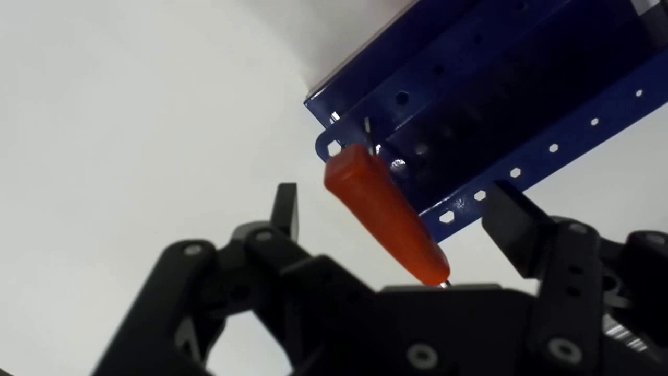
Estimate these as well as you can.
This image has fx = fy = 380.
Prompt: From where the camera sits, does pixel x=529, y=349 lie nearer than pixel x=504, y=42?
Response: Yes.

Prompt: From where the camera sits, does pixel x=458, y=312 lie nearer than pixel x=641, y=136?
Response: Yes.

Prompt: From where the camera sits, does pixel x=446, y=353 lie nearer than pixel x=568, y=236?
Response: Yes.

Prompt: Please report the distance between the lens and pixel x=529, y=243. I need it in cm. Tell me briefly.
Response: Estimated at 13.3cm.

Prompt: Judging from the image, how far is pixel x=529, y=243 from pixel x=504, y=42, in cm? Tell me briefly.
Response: Around 15.9cm, point to point.

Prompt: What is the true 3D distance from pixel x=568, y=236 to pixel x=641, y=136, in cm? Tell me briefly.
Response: 27.3cm or so.

